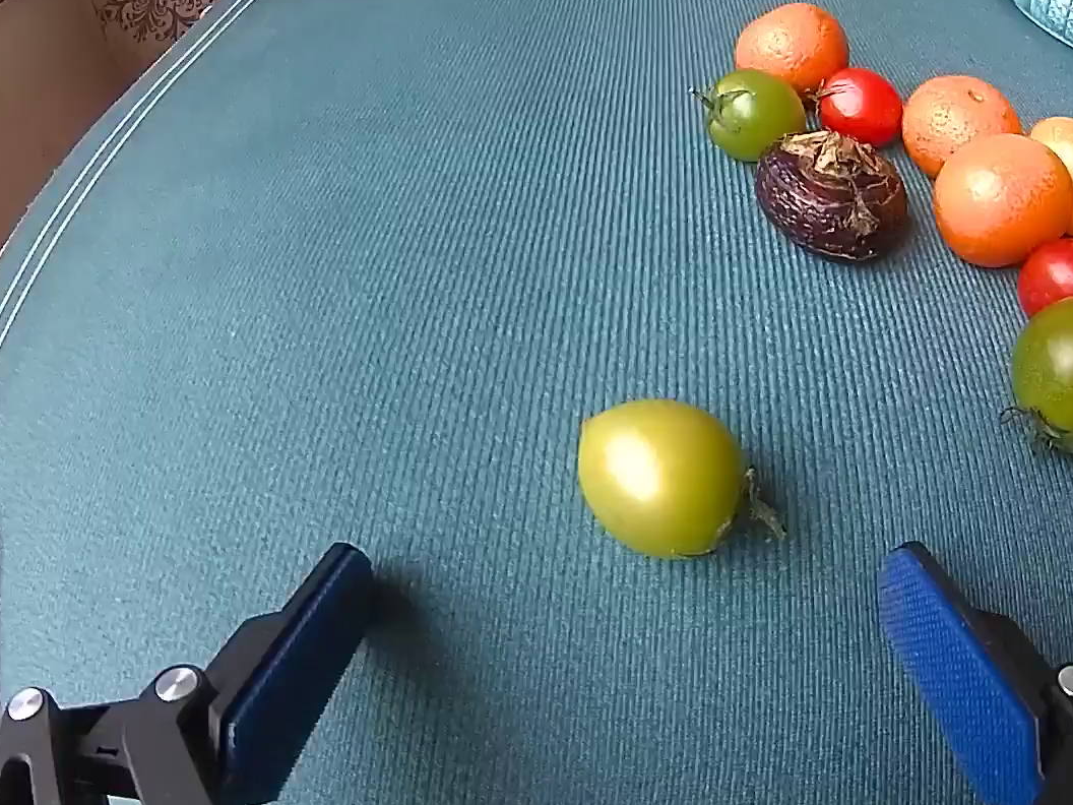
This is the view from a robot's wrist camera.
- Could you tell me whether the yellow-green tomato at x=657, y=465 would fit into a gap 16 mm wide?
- Nope.
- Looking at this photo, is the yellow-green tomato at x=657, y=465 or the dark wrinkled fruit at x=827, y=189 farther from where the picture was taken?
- The dark wrinkled fruit.
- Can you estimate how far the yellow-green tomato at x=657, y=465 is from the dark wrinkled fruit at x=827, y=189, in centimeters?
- ~8.6 cm.
